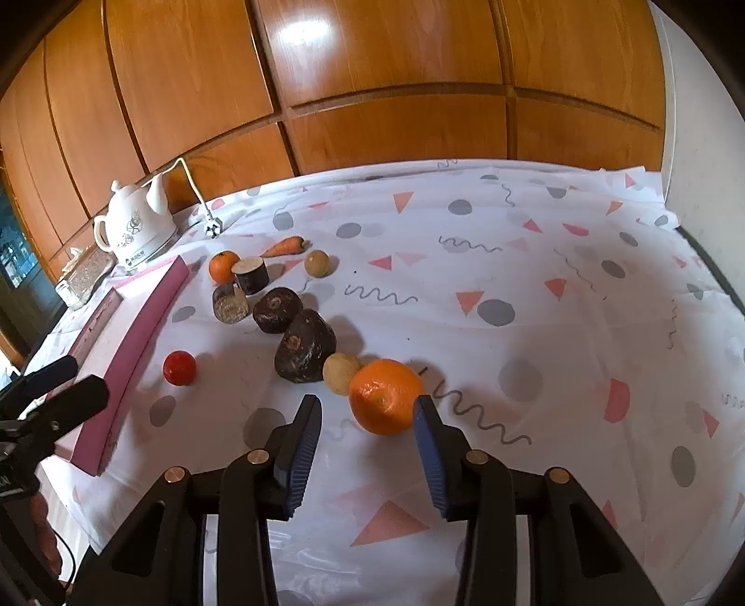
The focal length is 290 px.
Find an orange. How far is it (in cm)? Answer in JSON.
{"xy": [384, 390], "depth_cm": 13.9}
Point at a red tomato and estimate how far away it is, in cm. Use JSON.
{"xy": [179, 367], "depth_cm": 19.3}
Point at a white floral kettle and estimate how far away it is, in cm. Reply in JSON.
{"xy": [140, 226], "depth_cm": 39.7}
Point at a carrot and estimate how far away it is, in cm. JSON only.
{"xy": [293, 244], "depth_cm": 31.0}
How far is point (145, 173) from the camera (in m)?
0.47
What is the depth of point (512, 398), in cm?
15.3
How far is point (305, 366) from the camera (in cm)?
17.6
